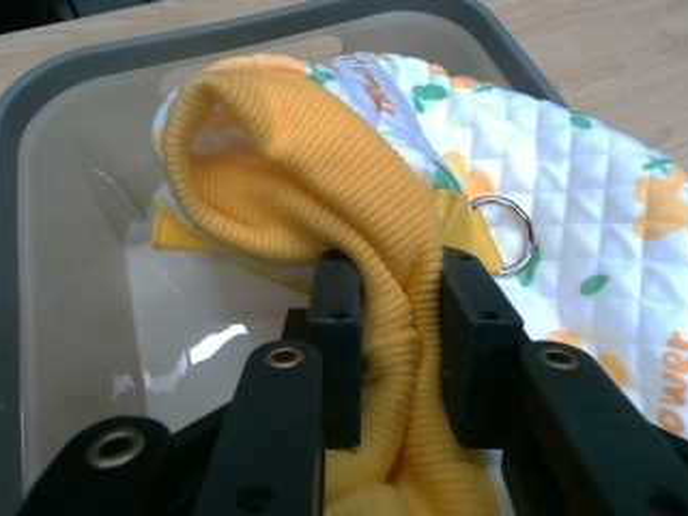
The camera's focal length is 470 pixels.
From the camera's viewpoint, the farther of point 317,138 and point 226,377 is point 226,377.
The depth at point 280,362 is 7 centimetres.
As the crow flies, point 63,388 to point 280,362 is 11 centimetres.
Point 185,274 lies at a distance from point 226,377 of about 6 centimetres.
The picture puts point 338,134 at a depth of 9 centimetres.
